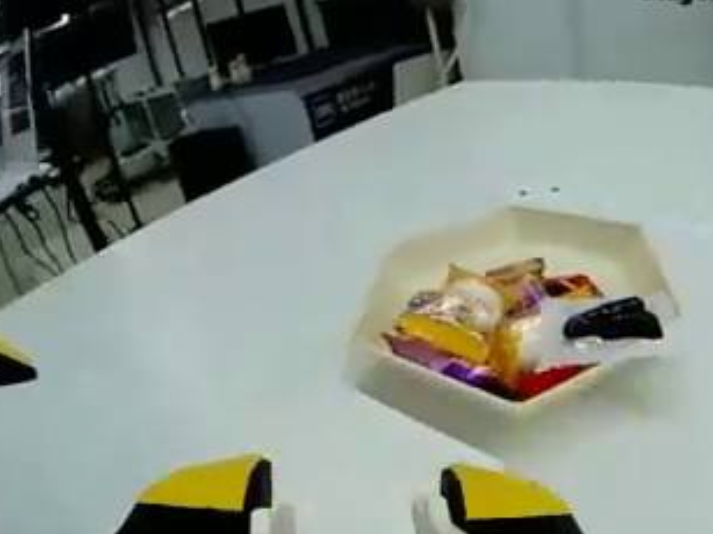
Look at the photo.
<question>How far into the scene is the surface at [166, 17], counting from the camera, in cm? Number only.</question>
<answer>473.9</answer>
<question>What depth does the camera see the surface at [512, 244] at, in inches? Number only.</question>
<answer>15.5</answer>
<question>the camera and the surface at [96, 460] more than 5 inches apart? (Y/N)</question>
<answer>Y</answer>
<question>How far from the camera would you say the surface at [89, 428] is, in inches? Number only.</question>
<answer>12.3</answer>
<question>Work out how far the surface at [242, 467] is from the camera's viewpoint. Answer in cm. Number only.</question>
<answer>10.0</answer>
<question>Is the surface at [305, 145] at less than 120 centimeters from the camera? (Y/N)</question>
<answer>N</answer>
